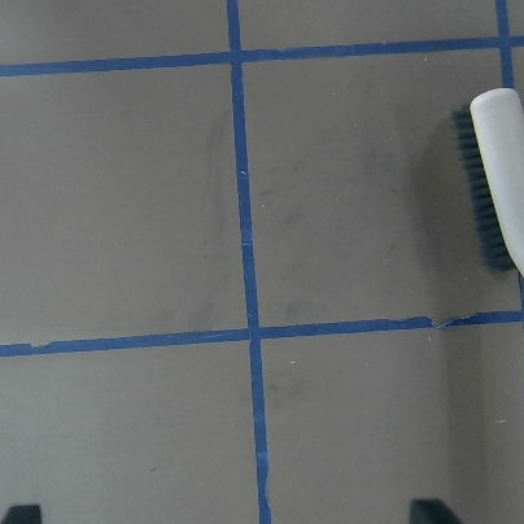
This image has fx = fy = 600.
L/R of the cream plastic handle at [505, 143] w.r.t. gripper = Right
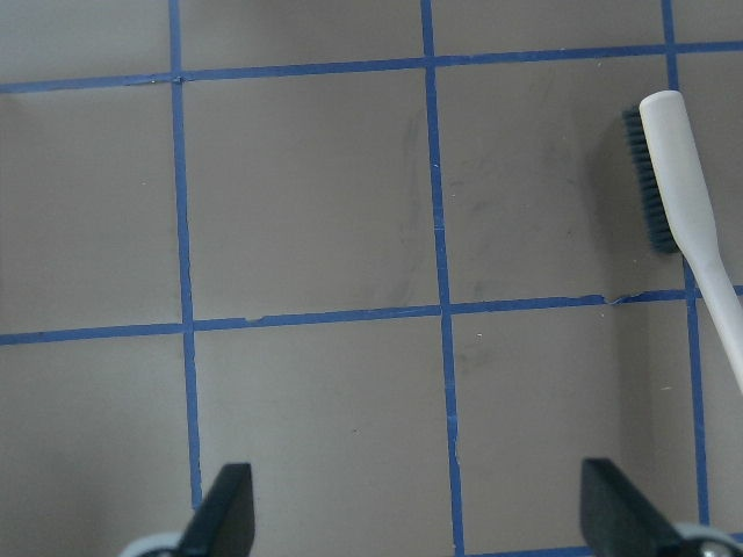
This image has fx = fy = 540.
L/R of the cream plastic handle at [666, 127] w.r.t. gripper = Right
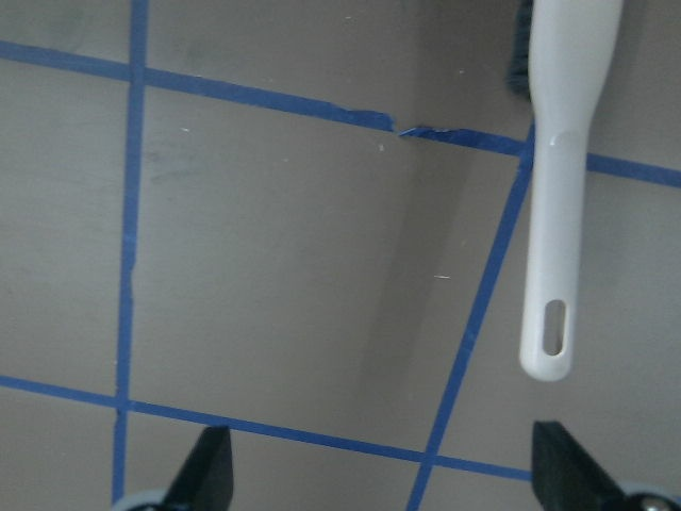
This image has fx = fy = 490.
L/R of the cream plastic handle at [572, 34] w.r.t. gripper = Right
